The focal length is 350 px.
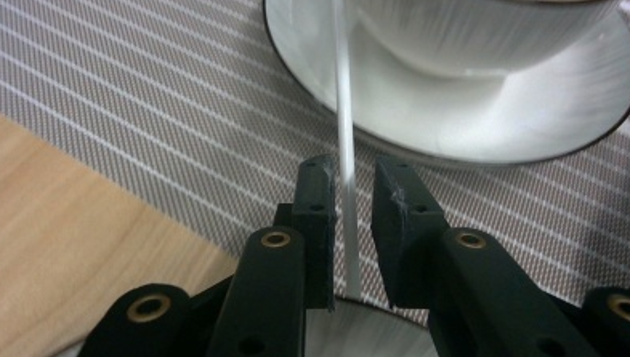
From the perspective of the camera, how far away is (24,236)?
13.5 cm

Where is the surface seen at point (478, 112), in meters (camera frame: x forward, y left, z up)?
(0.165, -0.079, 0.032)

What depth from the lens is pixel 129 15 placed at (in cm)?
19.5

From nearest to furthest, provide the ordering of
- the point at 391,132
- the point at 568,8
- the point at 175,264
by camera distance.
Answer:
the point at 568,8 → the point at 175,264 → the point at 391,132

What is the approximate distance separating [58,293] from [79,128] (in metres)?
0.073

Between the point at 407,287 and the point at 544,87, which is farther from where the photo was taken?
the point at 544,87

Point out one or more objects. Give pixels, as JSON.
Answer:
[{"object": "thin spoon handle", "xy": [345, 103]}]

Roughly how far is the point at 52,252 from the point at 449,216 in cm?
15.8

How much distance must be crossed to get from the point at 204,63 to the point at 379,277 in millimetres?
137

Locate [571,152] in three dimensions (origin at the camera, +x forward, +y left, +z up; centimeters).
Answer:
(12.7, -9.5, 0.9)

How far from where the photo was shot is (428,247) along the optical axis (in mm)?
77

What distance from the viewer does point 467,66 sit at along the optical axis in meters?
0.134

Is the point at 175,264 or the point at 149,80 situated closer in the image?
the point at 175,264

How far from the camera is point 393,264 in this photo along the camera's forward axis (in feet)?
0.268

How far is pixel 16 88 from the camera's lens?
0.167 meters

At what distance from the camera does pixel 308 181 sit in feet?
0.302

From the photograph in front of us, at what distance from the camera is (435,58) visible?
0.135 meters

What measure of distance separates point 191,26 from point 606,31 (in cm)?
21.6
